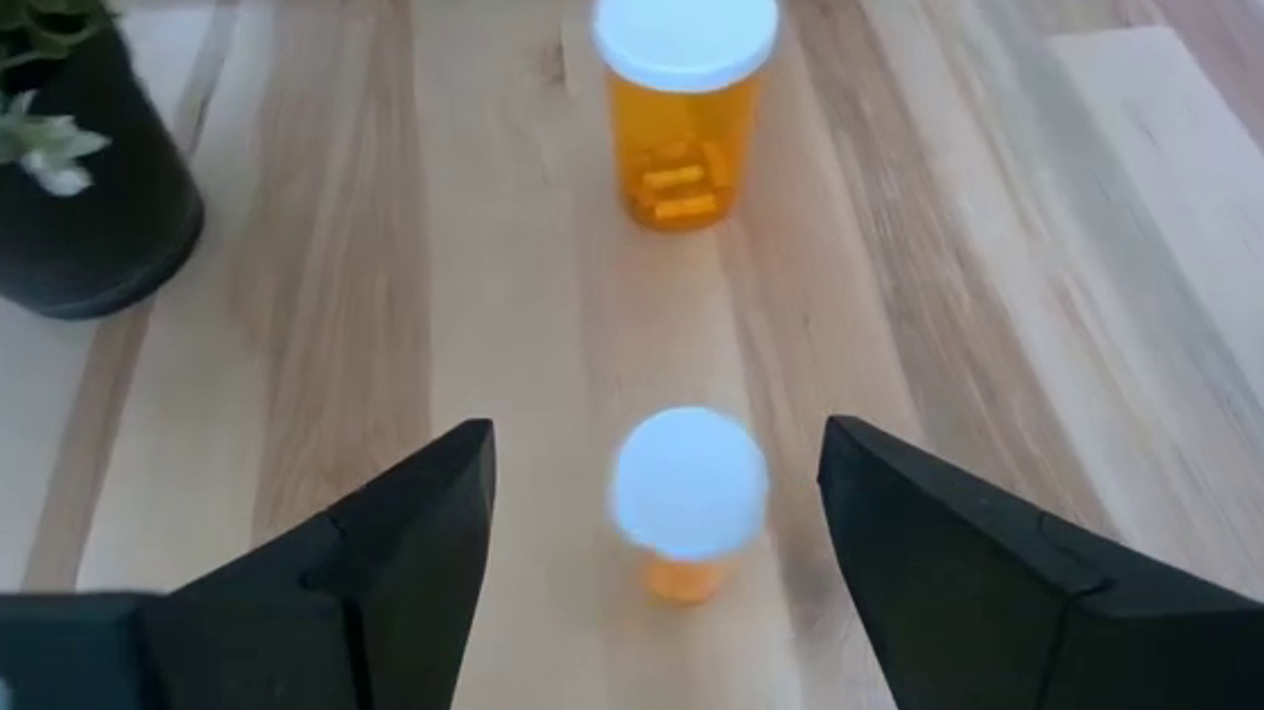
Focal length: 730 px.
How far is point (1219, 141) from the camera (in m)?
0.233
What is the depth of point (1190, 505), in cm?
17.7
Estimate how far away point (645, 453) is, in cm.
13.0
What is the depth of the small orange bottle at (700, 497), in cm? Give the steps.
Actual size: about 2.7 cm
Edges: (626, 535), (765, 465)
Apparent size = sqrt((765 - 626)^2 + (535 - 465)^2) = 156 px
Depth = focal length * actual size / apparent size = 730 * 2.7 / 156 = 12.6 cm
